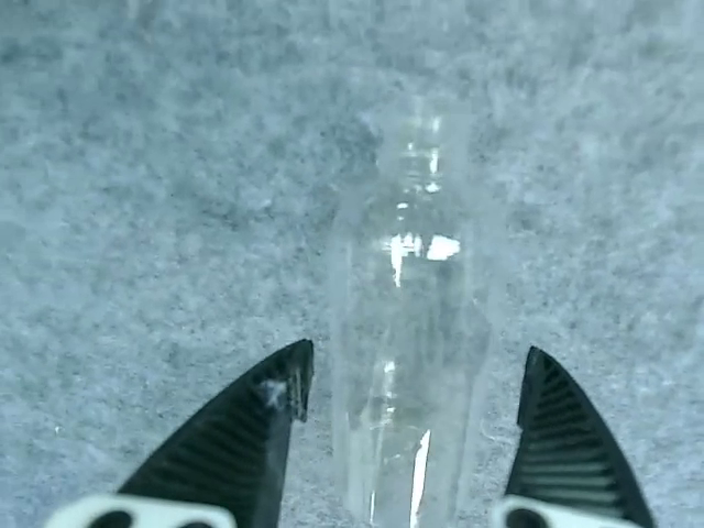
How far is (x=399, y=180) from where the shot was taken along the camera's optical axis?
0.423ft

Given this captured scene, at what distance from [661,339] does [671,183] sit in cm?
4.8

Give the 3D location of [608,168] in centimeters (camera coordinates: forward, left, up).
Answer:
(12.3, -6.1, 2.4)

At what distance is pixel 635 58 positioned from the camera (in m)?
0.112

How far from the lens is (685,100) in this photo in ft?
0.377

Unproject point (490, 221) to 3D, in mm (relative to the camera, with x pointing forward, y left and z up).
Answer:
(132, -34, 12)

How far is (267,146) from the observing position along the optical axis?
0.128 m

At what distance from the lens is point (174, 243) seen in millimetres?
143

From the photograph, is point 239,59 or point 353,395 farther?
point 353,395

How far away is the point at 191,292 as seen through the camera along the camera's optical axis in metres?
0.151

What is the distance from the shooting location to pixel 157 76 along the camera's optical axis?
0.122 meters

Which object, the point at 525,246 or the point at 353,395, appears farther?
the point at 353,395

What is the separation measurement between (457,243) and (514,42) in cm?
5.1

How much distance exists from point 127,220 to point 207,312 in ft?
0.117

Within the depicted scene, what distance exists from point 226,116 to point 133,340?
0.272 feet

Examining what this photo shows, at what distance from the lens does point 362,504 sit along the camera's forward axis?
18.7cm

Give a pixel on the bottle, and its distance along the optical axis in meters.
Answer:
[411,331], 0.151 meters
